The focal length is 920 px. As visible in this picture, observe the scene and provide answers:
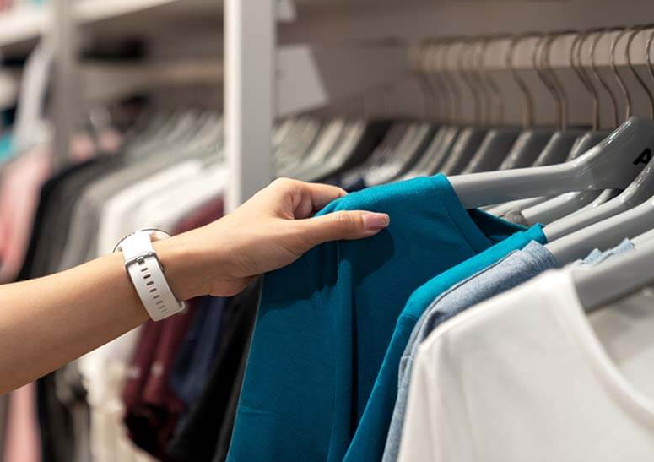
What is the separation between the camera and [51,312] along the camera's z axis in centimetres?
80

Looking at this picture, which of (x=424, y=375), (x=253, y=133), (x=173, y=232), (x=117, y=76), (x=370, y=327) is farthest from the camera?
(x=117, y=76)

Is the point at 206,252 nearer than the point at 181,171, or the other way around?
the point at 206,252

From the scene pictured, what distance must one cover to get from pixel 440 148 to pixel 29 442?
1052 mm

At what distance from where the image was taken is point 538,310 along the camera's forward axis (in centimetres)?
55

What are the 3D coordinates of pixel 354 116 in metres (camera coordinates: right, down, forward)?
(0.05, -0.19, 1.57)

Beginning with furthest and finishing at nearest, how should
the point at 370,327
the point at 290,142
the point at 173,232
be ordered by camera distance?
the point at 290,142
the point at 173,232
the point at 370,327

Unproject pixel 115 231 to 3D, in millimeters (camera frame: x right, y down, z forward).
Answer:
(-314, 1, 1372)

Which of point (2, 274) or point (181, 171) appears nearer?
point (181, 171)

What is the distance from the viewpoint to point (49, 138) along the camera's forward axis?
210 cm

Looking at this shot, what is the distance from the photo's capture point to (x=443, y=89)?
134 cm

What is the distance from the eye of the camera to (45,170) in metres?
2.00

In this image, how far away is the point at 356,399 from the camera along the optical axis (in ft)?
2.36

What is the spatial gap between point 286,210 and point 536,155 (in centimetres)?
28

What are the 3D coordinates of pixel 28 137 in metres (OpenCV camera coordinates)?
(-0.68, -0.21, 2.11)

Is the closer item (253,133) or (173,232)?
(253,133)

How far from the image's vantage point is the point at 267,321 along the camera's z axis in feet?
2.39

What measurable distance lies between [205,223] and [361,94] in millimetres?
332

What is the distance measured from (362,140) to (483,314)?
738mm

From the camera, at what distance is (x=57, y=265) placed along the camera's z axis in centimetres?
152

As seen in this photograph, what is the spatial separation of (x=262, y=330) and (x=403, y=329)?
149 millimetres

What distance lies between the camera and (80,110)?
6.66 feet

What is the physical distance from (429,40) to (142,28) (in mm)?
1043
